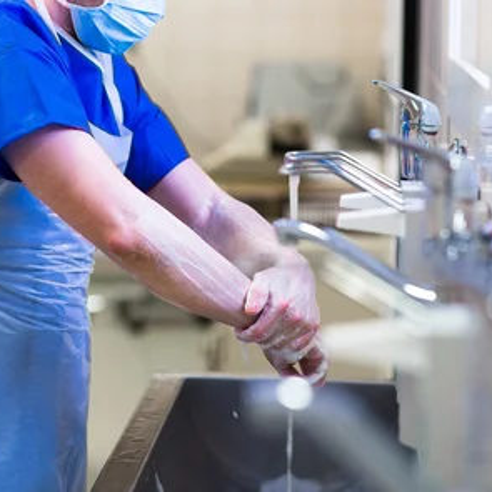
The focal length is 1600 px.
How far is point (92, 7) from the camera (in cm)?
240.1
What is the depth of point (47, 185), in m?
2.183
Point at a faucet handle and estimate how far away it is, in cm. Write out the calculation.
Pixel: (411, 147)
Edge pixels: (369, 132), (451, 160)
Size in the image = sqrt((451 - 369)^2 + (160 - 132)^2) = 87 px
True size: about 10.0 cm
Depth = focal length * true size / size in the image = 1600 * 10.0 / 87 = 183.9 cm
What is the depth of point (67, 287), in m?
2.507
